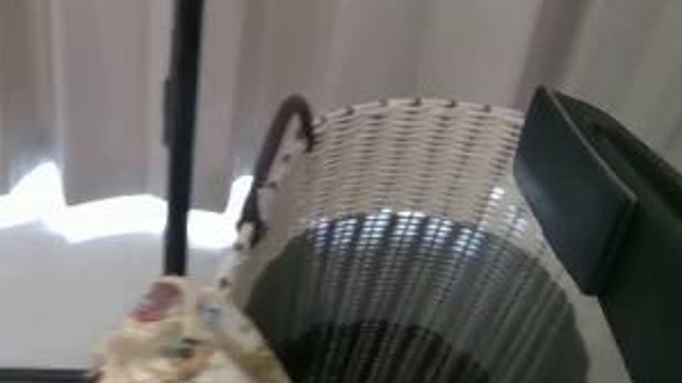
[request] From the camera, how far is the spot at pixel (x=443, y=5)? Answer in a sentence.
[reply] The depth is 113 centimetres.
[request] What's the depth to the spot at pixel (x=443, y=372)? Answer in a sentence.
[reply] I'd estimate 93 centimetres.
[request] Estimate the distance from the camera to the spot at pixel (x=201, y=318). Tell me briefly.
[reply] About 42 centimetres.
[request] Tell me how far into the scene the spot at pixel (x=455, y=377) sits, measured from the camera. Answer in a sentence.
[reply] It's about 92 centimetres away.
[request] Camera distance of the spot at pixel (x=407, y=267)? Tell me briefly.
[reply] Around 88 centimetres.
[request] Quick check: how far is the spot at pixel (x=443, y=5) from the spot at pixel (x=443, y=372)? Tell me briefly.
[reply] Around 53 centimetres, point to point.
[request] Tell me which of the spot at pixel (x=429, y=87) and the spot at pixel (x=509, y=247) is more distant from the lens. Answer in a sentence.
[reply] The spot at pixel (x=429, y=87) is farther.
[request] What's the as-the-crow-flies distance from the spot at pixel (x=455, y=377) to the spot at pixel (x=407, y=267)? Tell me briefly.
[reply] Just about 15 centimetres.
